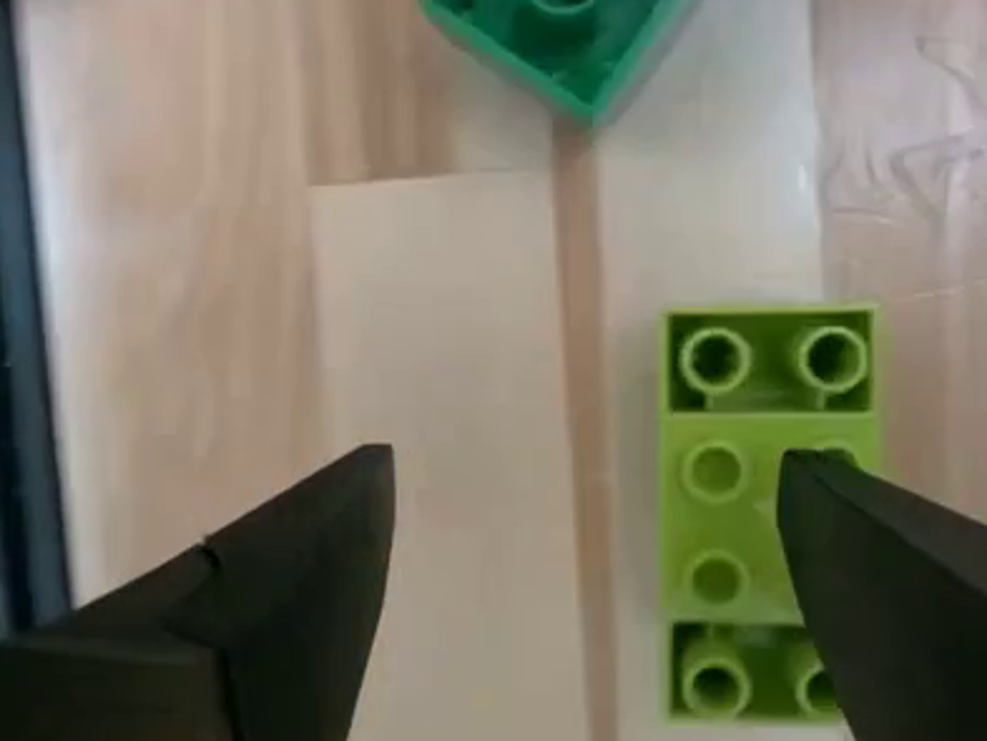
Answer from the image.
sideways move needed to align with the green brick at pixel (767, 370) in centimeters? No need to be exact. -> The left/right displacement of the green brick at pixel (767, 370) relative to the tool tip is 3 centimetres right.
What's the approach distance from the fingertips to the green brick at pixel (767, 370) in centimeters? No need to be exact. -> In the gripper's forward direction, the gap from the tips to the green brick at pixel (767, 370) measures 2 centimetres.
